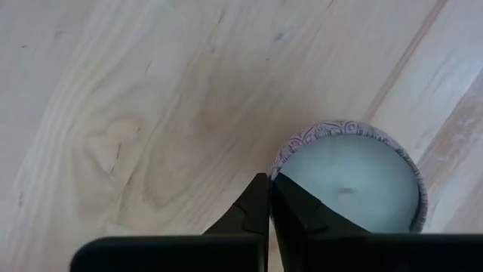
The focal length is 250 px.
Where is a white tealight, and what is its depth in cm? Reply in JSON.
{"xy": [352, 172], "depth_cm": 11.7}
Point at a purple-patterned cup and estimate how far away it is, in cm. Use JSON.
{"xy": [337, 134], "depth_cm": 11.4}
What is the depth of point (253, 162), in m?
0.133
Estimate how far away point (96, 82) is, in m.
0.113
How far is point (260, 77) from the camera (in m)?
0.123
